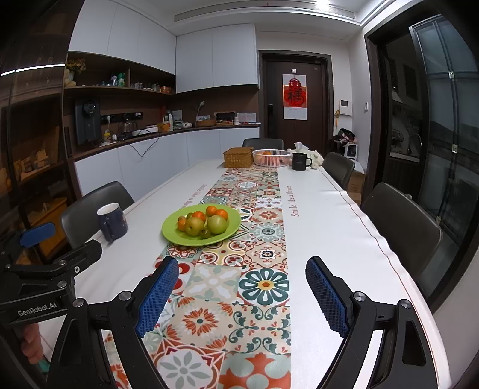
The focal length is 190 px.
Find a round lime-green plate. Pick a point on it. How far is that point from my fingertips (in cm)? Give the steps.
Where the fingertips would meet: pixel (243, 257), depth ≈ 12.9 cm
Round lime-green plate: pixel (177, 237), depth ≈ 44.2 cm
Ahead = object depth − fingertip depth = 44.2 − 12.9 = 31.3 cm
Right of the fingertips ≈ -16.5 cm
Down from the fingertips ≈ 4.1 cm
Distance = √(ahead² + right² + down²) = √(31.3² + (-16.5)² + 4.1²) = 35.6 cm
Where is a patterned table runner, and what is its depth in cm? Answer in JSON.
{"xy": [221, 332], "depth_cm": 22.9}
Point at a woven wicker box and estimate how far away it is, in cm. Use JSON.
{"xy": [236, 157], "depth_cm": 107.4}
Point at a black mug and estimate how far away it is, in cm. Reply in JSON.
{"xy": [113, 226], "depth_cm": 43.0}
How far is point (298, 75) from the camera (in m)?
1.976
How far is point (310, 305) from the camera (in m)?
0.266
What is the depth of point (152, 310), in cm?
7.5
